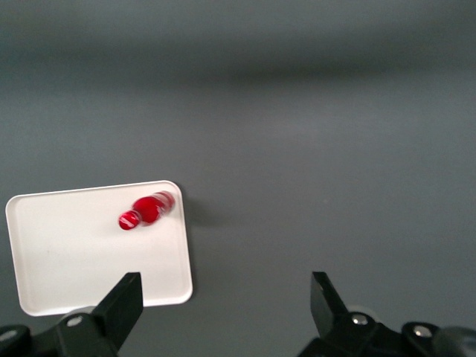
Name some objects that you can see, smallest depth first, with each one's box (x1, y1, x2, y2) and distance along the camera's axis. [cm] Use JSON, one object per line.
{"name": "red bottle", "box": [118, 191, 175, 230], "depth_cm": 48.1}
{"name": "white rectangular tray", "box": [6, 181, 193, 316], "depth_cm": 62.1}

